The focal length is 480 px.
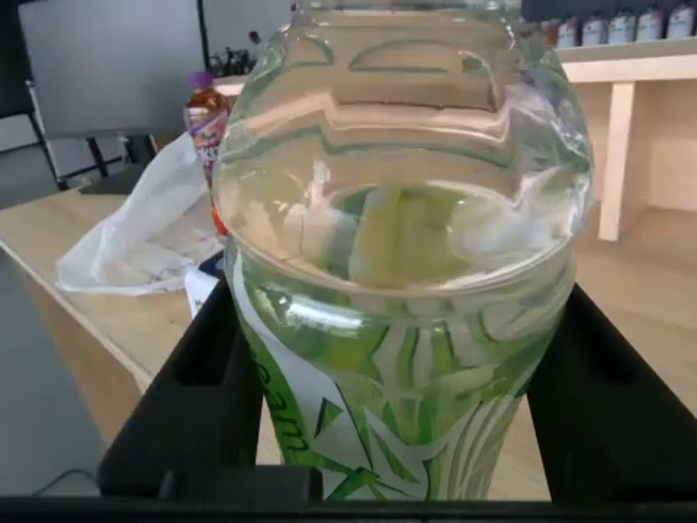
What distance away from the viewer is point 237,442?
0.078m

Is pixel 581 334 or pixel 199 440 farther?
pixel 581 334

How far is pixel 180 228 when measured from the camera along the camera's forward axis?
73.5cm

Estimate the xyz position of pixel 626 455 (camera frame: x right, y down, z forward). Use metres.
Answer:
(0.039, 0.027, 0.065)

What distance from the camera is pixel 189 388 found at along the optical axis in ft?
0.257

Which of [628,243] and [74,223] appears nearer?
[628,243]

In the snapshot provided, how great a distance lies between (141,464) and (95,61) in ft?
4.109

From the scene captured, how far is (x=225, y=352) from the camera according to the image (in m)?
0.090

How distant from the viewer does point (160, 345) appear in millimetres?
475

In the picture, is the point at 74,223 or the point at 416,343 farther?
the point at 74,223

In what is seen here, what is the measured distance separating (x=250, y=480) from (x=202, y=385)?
0.085 ft

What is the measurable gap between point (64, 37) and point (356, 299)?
133.5 centimetres

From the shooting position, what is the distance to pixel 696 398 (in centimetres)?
30.0

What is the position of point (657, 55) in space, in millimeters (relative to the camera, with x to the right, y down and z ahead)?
(265, -177, 402)

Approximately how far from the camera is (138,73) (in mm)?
1012

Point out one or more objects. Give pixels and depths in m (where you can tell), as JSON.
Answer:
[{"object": "shopping bag", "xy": [132, 238], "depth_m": 0.654}, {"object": "green drink bottle", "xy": [401, 291]}]

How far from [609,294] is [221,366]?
0.410 meters

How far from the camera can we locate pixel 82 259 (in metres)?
0.630
